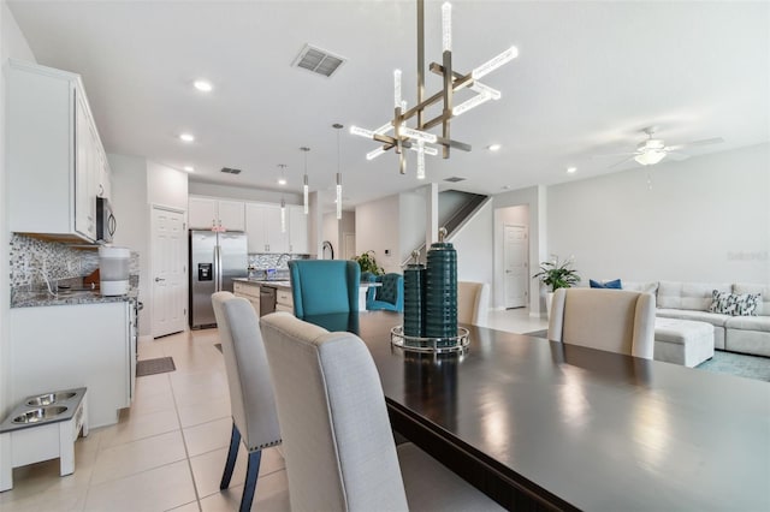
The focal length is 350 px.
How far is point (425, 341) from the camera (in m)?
1.429
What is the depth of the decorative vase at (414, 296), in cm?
148.3
